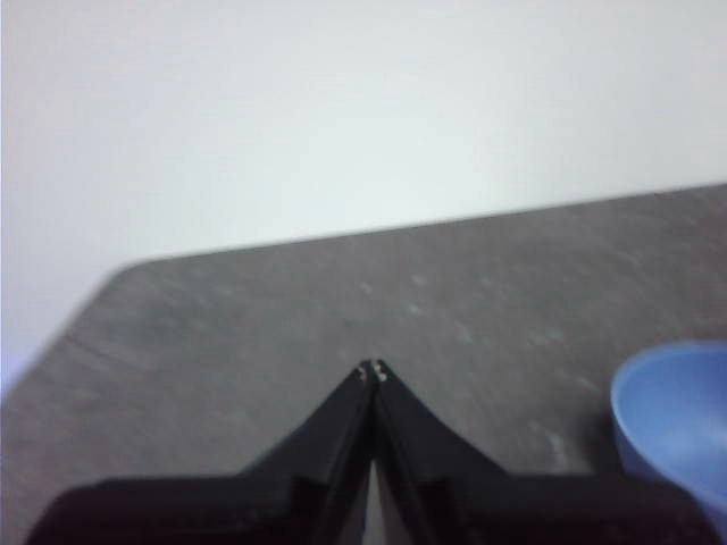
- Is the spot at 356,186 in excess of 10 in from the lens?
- Yep
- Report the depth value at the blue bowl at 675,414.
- Approx. 14.2 in
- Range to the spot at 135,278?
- Approx. 29.7 in
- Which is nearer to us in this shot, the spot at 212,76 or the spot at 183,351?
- The spot at 183,351
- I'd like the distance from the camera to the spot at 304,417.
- Approx. 17.3 in
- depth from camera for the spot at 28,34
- Approx. 26.3 in
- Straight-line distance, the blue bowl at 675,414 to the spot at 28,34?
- Approx. 32.8 in
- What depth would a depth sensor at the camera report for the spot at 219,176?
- Approx. 30.3 in
